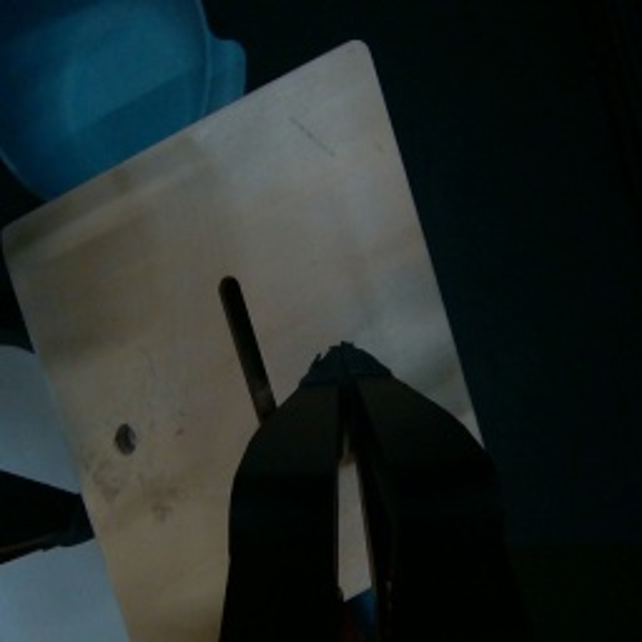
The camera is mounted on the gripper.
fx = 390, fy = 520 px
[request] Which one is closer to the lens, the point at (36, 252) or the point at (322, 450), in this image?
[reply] The point at (322, 450).
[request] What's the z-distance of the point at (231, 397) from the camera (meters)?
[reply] About 0.152m.
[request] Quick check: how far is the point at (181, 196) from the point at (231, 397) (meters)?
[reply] About 0.061m.
